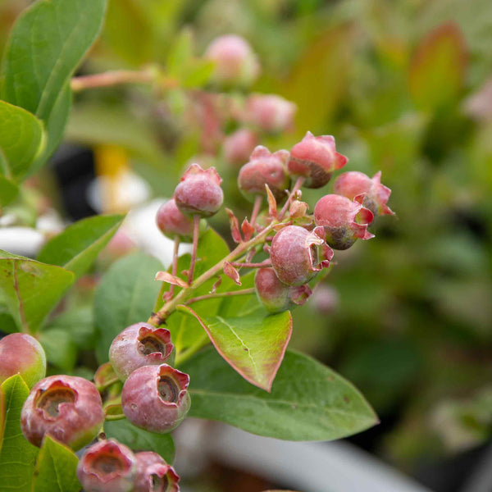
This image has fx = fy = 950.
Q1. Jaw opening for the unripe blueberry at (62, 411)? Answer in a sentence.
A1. It measures about 1.2 centimetres.

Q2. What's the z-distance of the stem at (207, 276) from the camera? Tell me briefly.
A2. Estimated at 16.0 centimetres.

